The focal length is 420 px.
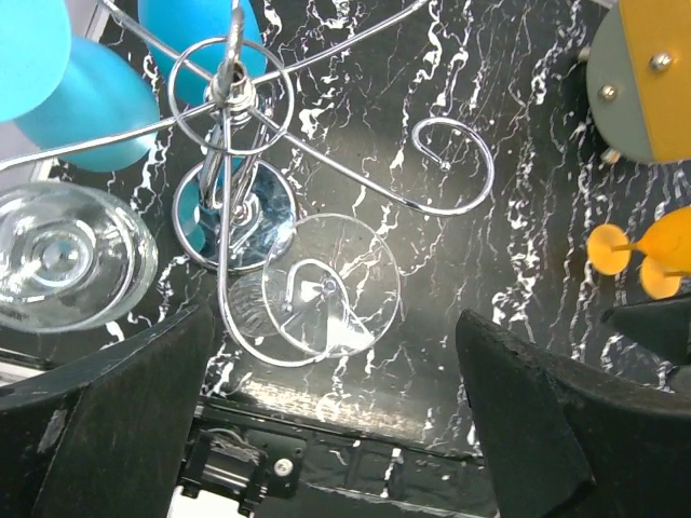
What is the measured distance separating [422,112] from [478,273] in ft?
0.750

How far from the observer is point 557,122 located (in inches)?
24.17

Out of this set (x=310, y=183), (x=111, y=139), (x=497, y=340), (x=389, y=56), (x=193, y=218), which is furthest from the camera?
(x=389, y=56)

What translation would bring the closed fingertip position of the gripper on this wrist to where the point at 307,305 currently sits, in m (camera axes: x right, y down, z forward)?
(-0.035, 0.034, 0.365)

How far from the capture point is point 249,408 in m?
0.491

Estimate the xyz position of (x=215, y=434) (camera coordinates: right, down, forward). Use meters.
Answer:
(-0.109, 0.154, 0.377)

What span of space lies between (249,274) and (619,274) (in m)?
0.532

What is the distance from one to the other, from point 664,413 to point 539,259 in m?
0.582

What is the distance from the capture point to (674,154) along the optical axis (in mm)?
508

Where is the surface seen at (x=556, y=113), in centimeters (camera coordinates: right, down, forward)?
(32.1, -21.7, 61.5)

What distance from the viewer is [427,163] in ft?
1.848

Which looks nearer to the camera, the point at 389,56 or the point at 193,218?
the point at 193,218

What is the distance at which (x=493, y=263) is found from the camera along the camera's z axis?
573mm

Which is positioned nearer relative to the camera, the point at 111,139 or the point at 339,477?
the point at 111,139

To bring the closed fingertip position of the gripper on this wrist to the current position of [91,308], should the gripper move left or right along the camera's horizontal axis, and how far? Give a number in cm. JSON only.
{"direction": "left", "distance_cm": 9.5}

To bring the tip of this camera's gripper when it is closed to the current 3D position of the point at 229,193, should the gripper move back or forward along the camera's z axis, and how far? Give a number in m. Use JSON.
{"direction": "forward", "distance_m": 0.038}

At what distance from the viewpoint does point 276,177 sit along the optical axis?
0.498 meters

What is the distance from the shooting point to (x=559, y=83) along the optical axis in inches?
24.41

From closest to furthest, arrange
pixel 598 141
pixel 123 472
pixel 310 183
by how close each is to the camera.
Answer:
1. pixel 123 472
2. pixel 310 183
3. pixel 598 141

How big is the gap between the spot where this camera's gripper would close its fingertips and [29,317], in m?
0.116

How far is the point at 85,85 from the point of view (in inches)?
9.12

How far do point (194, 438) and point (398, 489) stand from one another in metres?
0.285

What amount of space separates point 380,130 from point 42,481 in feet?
1.766

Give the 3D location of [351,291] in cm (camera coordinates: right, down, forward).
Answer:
(1.7, 3.7, 52.7)

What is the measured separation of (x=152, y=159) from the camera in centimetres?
48.7

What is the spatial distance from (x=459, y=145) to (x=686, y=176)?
1.292 ft

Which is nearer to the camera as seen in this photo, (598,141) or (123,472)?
(123,472)
